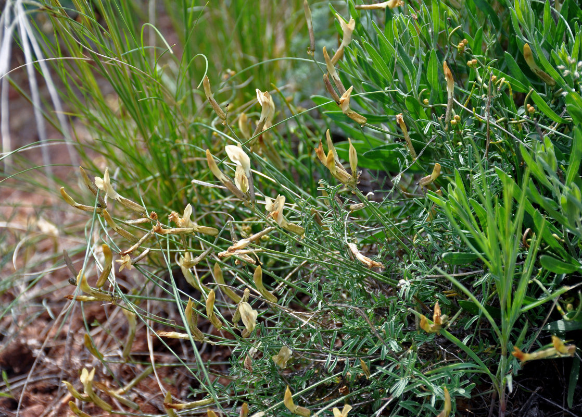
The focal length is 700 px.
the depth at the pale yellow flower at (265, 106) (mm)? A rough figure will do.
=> 348 mm, roughly.
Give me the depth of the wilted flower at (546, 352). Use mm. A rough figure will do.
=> The wilted flower at (546, 352) sits about 286 mm away.
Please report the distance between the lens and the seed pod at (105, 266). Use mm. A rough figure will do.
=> The seed pod at (105, 266) sits about 337 mm away.
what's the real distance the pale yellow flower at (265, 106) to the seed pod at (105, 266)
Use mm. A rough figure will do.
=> It comes to 110 mm.
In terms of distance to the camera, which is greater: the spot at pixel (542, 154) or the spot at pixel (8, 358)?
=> The spot at pixel (8, 358).
